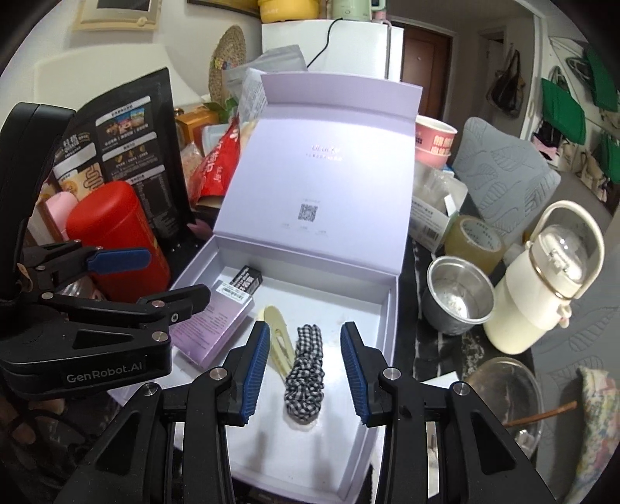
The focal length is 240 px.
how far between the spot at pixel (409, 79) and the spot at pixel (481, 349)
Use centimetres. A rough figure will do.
370 cm.

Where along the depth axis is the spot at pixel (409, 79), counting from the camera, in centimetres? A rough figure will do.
237 cm.

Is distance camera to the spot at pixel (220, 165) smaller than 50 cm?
Yes.

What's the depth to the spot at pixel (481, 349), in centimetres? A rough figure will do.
22 cm.

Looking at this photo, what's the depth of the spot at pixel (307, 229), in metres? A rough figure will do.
0.25 m.

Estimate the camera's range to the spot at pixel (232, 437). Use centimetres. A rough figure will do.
17 cm.

